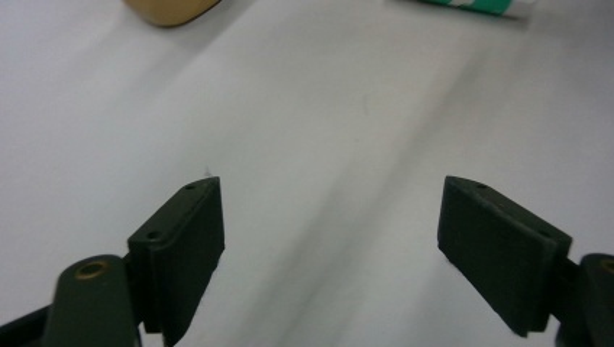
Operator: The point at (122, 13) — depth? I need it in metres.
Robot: Depth: 0.230 metres.
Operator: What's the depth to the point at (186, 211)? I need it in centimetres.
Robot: I'd estimate 7.6 centimetres.
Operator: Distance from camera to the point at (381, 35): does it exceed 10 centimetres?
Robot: yes
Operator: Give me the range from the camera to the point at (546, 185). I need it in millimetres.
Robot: It's about 171 millimetres away.
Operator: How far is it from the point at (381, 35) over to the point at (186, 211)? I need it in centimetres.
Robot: About 19.4 centimetres.
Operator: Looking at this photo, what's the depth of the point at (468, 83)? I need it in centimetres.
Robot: About 19.9 centimetres.
